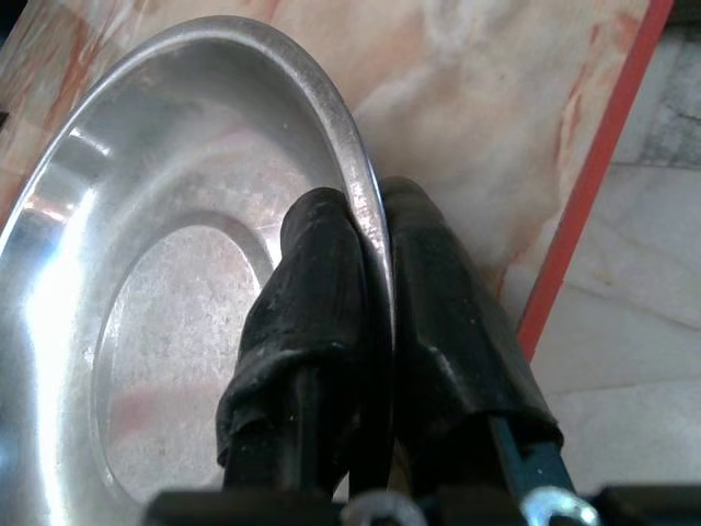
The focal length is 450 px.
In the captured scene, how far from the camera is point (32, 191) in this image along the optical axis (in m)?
0.182

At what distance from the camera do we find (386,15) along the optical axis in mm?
161

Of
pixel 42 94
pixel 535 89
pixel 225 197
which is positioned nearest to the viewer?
pixel 535 89

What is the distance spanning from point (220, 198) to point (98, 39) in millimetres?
328

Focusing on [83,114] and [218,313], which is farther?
[83,114]

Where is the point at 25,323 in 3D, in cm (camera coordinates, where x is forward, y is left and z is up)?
(18.4, 13.5, -2.8)

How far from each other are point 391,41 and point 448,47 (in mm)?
24

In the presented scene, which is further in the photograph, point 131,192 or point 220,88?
point 131,192

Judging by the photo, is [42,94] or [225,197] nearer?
[225,197]

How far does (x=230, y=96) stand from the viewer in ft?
0.457

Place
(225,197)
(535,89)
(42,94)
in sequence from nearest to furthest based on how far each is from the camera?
(535,89)
(225,197)
(42,94)

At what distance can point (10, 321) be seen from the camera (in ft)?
0.598

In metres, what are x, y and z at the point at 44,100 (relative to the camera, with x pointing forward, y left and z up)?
(0.417, 0.289, 0.147)

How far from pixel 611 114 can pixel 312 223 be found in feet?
0.266

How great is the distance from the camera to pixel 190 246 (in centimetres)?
15.3

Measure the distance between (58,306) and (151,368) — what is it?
7.0 cm

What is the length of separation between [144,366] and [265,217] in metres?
0.071

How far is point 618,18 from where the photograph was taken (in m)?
0.110

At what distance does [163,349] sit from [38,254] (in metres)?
0.086

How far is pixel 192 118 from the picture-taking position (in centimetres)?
15.5

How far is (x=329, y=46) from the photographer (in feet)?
0.567

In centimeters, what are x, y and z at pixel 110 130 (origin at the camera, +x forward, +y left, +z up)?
(16.9, 9.2, 4.8)

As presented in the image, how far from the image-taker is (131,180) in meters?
0.178
